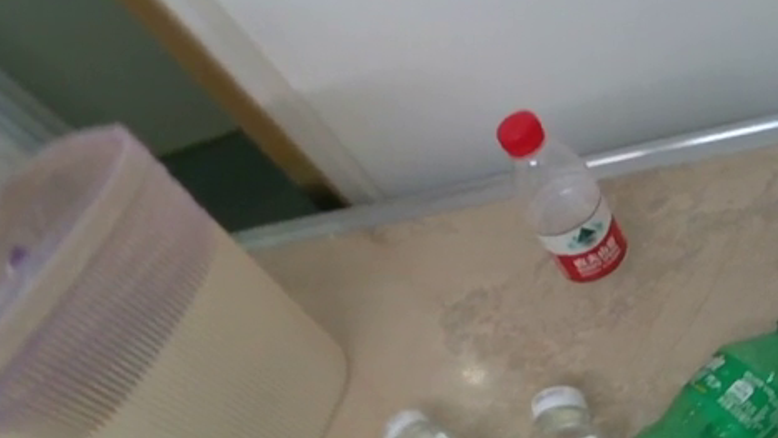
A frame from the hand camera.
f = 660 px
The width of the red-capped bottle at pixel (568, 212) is 58 millimetres.
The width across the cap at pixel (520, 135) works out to 31 millimetres.
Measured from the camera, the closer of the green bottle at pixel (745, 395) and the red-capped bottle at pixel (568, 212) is the green bottle.
